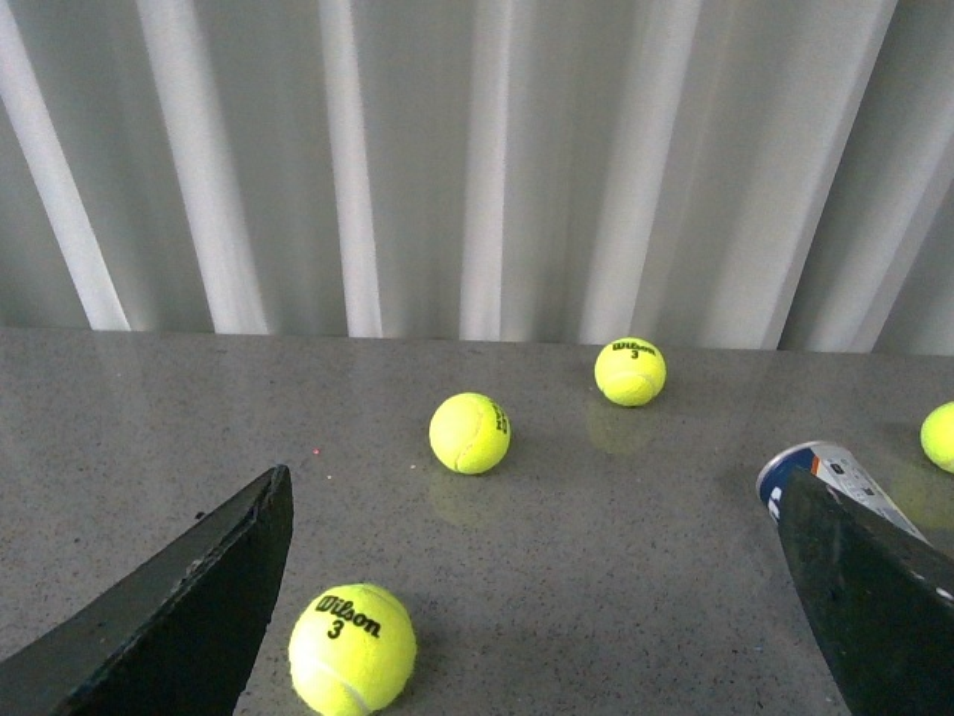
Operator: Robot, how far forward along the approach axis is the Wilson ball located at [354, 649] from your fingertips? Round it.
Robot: ~0.11 meters.
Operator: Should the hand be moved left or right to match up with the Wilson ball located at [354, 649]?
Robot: Left.
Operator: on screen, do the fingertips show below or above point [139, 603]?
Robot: Above.
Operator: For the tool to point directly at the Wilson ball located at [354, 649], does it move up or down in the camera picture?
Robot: Down.
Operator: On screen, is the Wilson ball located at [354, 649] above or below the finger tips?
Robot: Below.
